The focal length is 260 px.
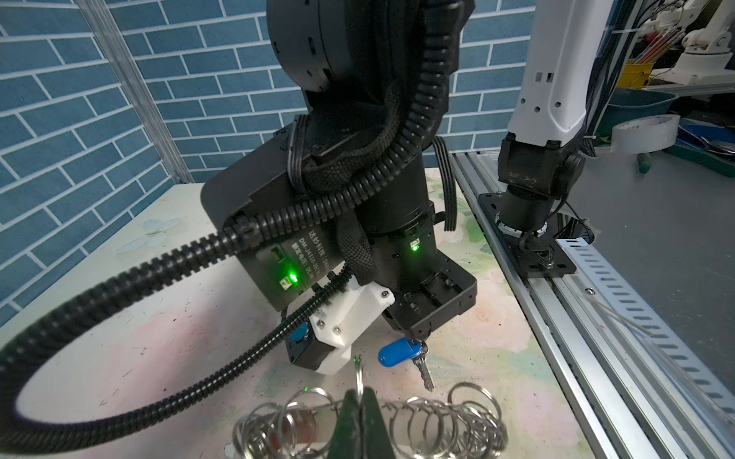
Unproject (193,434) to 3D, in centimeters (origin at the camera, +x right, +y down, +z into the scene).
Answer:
(-15.5, 16.1, 24.3)

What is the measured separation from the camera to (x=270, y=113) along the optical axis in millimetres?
616

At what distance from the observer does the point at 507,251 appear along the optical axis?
1.233 ft

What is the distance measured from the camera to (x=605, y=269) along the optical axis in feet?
1.12

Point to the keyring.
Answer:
(437,425)

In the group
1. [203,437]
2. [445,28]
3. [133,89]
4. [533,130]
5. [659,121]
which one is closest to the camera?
[445,28]

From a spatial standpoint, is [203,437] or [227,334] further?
[227,334]

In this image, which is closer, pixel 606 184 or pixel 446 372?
pixel 446 372

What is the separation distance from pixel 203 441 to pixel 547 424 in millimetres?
309

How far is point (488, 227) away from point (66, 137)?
0.76 meters

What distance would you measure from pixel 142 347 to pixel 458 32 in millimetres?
419

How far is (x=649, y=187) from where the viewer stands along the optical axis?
46.7cm

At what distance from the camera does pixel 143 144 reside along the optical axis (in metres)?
0.62

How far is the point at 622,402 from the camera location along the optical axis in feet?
0.77

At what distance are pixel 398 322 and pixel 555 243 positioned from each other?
1.040 feet

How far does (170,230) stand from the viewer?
1.683ft

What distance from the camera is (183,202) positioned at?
0.60m

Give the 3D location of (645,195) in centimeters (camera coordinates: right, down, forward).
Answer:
(50.4, -9.2, 45.1)
